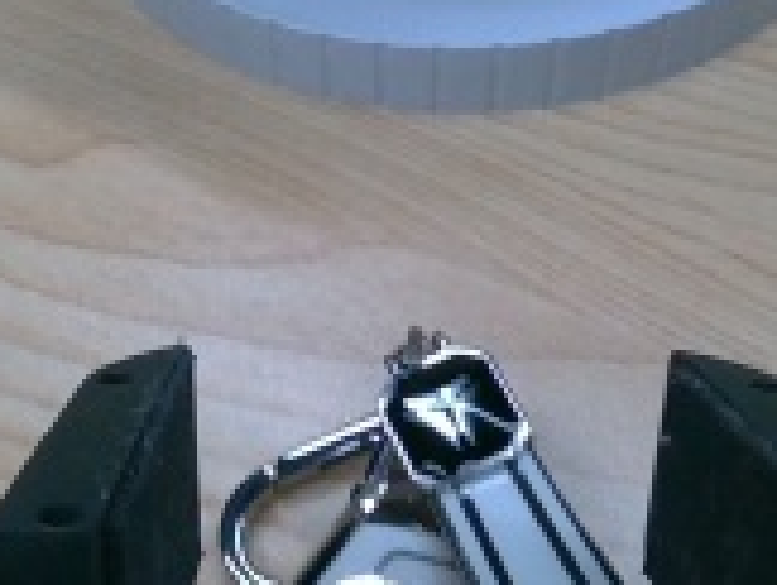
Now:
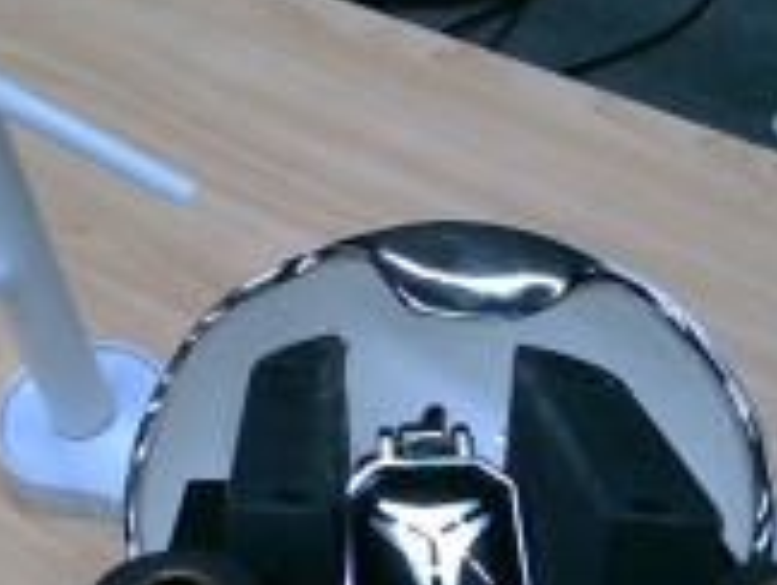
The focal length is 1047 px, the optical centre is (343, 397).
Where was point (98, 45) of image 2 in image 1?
out of view
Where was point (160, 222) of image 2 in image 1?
out of view
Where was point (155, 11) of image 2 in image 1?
out of view
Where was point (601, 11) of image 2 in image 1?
out of view
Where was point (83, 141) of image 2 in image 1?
out of view
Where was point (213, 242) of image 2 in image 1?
out of view
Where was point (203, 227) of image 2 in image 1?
out of view
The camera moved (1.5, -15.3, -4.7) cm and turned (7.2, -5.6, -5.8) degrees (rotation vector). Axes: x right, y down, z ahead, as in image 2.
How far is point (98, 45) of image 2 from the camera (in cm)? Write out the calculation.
Same point in image 1: out of view, so can't triangulate
Depth by eye ≈ 47.2 cm
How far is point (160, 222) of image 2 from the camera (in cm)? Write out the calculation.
Same point in image 1: out of view, so can't triangulate
Depth by eye ≈ 39.8 cm
